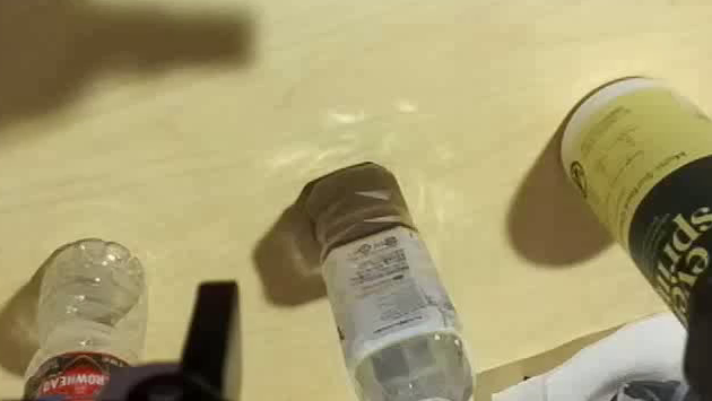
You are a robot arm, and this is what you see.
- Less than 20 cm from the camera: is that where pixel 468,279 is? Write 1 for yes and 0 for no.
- 0
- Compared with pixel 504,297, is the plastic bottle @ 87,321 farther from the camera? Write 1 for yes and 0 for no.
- 0
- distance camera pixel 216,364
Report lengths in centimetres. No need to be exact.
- 12 cm
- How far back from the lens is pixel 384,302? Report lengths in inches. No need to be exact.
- 16 in
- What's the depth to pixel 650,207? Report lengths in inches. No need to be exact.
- 17 in
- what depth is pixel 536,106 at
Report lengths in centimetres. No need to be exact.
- 52 cm
